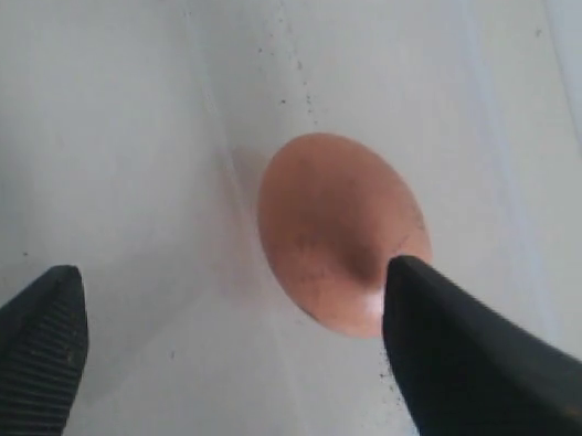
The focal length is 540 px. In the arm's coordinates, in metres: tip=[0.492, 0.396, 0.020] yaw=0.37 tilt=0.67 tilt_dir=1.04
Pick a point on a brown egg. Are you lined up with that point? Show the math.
Brown egg: at (337, 214)
Going straight down, the gripper lands at: (150, 272)
Error right in the image ≈ 0.022 m
Error up in the image ≈ 0.019 m
Image right, in the arm's axes = (cos(yaw), sin(yaw)) = (cos(0.37), sin(0.37)) = (0.932, 0.362)
Image up, in the arm's axes = (-sin(yaw), cos(yaw)) = (-0.362, 0.932)
Move = error right × image right + error up × image up = 0.022 × (0.932, 0.362) + 0.019 × (-0.362, 0.932) = (0.014, 0.026) m
Goal = tip + move = (0.492, 0.396) + (0.014, 0.026) = (0.506, 0.422) m
Length of the move = √(0.014² + 0.026²) = 0.030 m
Lined up (within 0.02 m)? 0.030 ≥ 0.02, so no
